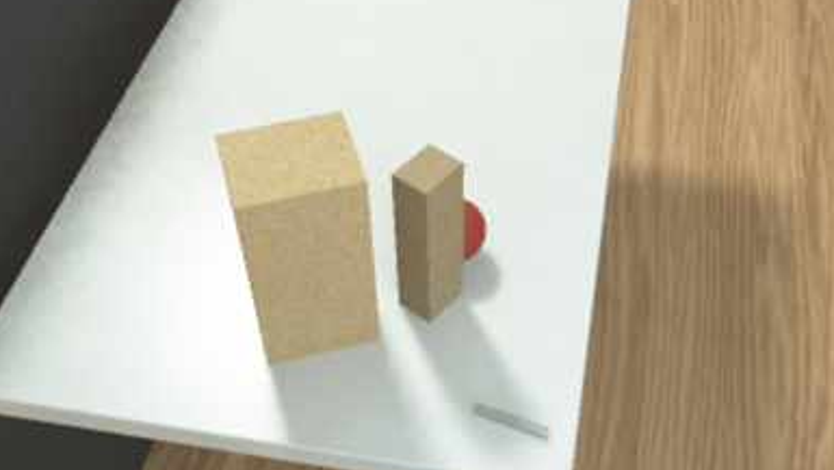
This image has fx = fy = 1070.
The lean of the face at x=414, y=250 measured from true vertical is 0 deg.
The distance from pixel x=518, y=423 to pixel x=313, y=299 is 226 mm.
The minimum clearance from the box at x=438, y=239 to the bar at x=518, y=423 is 110 mm.
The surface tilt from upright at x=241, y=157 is 90 deg.
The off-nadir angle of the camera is 43 deg.
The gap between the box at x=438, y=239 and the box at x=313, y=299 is 29 mm.
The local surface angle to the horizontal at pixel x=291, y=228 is 90 deg.
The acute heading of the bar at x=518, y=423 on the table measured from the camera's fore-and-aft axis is 64 deg.
